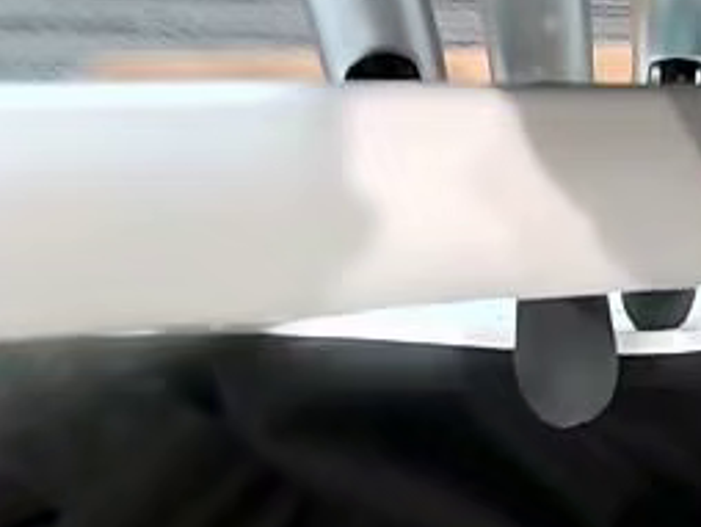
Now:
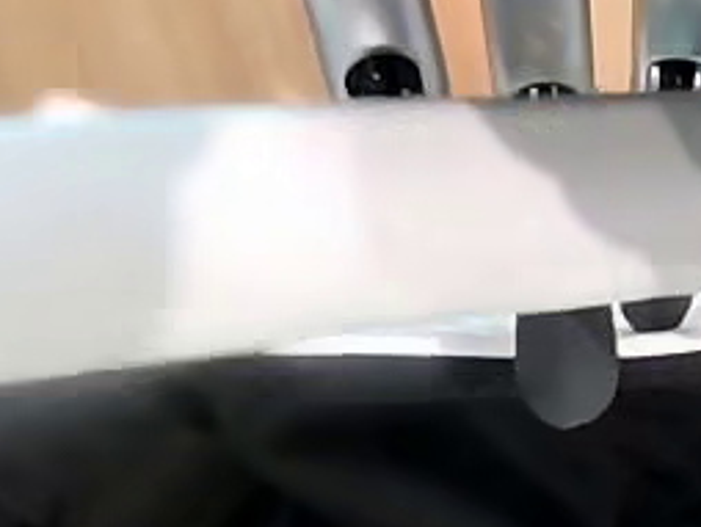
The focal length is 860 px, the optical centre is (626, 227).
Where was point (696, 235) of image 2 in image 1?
moved
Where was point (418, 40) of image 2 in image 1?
on the gripper
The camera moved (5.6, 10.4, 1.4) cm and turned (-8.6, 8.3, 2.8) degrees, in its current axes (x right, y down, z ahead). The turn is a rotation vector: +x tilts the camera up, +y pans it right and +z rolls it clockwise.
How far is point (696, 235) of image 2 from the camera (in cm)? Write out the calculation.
Match in image 1: it moved, so can't triangulate
Estimated depth ~ 9.8 cm
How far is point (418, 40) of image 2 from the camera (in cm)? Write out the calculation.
Match in image 1: it moves with the camera, so can't triangulate
Estimated depth ~ 12.3 cm
